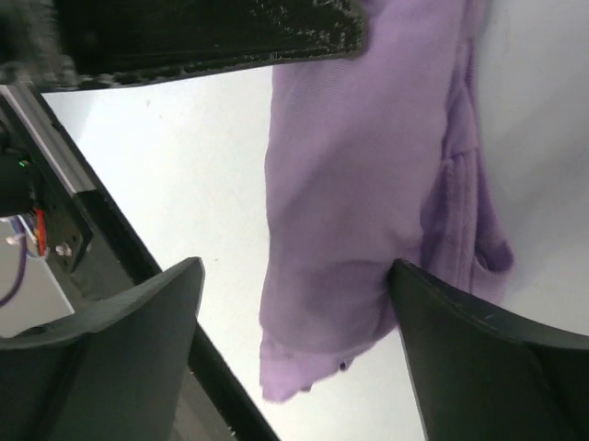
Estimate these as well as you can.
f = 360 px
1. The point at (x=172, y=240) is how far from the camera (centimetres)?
I'd estimate 27.1 centimetres.
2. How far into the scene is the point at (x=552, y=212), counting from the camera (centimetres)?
It's roughly 13.7 centimetres from the lens.
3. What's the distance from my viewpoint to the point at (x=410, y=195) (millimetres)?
Close to 135 millimetres.
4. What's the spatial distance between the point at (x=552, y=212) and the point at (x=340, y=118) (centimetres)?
approx 9.0 centimetres
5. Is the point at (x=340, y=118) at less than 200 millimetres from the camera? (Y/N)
Y
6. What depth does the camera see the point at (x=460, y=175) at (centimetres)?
The camera is 14.3 centimetres from the point at (x=460, y=175).
